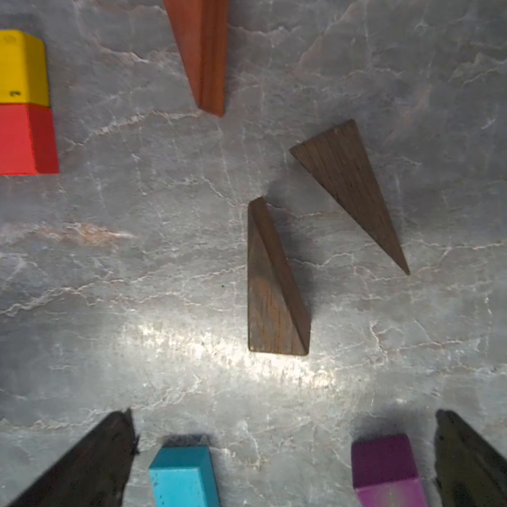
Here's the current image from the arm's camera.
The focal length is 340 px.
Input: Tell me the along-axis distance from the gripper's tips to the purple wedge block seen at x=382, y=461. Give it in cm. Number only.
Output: 4.1
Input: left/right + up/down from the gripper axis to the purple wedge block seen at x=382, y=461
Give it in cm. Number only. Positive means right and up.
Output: [5.0, -7.4]
